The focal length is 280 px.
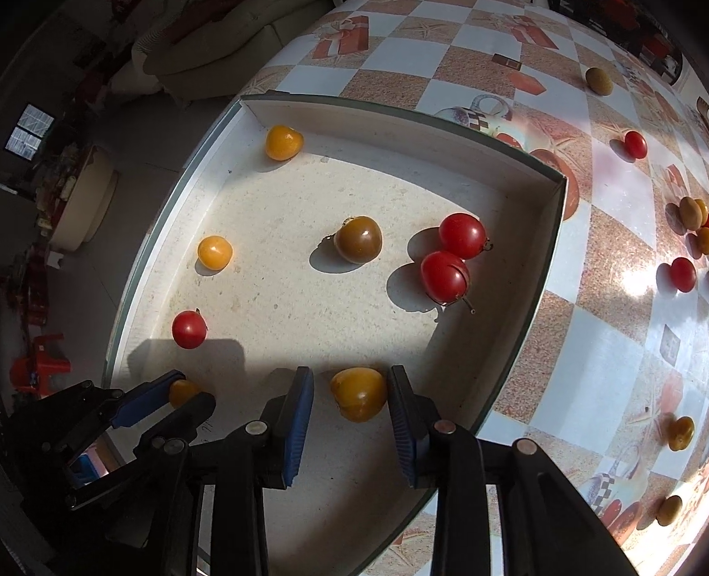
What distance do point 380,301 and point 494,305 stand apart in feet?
0.18

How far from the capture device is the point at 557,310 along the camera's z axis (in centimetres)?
11.5

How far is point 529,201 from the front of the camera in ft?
0.40

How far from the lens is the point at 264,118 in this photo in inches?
6.71

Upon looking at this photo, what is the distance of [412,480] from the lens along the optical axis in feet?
0.21

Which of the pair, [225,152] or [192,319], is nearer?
[192,319]

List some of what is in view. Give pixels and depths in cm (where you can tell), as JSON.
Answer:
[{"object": "white tray", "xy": [401, 131], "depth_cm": 13.3}, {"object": "chequered tablecloth", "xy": [606, 199]}, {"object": "yellow tomato", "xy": [359, 393], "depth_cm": 10.5}]

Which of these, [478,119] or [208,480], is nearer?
[208,480]

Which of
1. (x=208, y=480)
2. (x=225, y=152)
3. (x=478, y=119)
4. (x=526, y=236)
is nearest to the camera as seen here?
(x=208, y=480)

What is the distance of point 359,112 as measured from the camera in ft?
0.44

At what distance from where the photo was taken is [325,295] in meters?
0.14

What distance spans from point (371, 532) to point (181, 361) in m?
0.16

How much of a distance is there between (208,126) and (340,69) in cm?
131.4

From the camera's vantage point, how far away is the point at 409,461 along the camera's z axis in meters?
0.07

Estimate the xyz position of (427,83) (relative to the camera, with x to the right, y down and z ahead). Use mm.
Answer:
(55, -154, 163)

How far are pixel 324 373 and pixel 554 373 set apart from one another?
4.65 inches

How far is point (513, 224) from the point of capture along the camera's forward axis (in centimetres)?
12.8

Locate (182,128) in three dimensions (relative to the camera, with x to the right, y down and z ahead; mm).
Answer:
(-951, -915, 1165)
